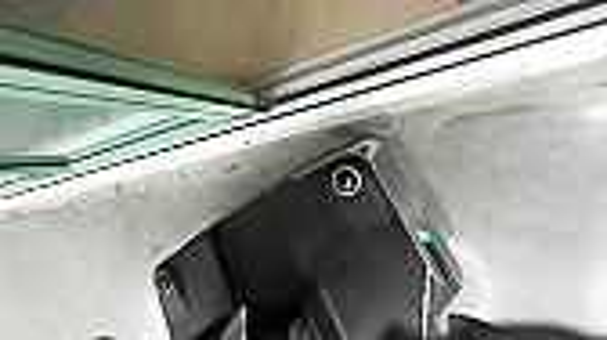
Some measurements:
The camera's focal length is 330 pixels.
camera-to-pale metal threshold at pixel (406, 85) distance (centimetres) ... 76.1
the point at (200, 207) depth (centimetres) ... 113.4
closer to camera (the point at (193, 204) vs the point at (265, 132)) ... point at (265, 132)
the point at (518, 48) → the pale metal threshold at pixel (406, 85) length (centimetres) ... 22.5
